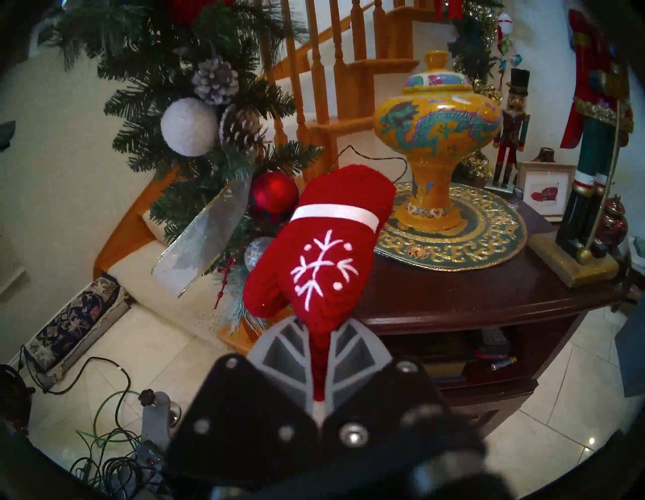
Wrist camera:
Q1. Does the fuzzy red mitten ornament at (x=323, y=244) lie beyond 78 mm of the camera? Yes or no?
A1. Yes

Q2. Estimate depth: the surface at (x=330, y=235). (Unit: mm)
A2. 111

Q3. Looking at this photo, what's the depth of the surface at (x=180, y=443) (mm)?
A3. 47

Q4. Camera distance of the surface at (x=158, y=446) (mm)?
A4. 593

